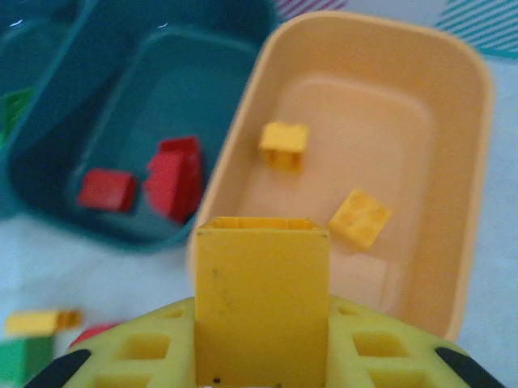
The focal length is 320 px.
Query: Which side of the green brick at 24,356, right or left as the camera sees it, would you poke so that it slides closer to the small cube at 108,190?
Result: left
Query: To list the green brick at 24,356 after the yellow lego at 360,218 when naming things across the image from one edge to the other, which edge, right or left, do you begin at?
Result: right
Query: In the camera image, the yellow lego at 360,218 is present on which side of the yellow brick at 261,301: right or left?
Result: right
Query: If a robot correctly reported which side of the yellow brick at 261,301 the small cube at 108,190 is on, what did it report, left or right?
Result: left
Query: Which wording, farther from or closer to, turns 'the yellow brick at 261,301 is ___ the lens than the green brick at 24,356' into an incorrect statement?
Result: farther from
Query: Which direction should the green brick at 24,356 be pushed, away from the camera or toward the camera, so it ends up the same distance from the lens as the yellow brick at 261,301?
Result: toward the camera
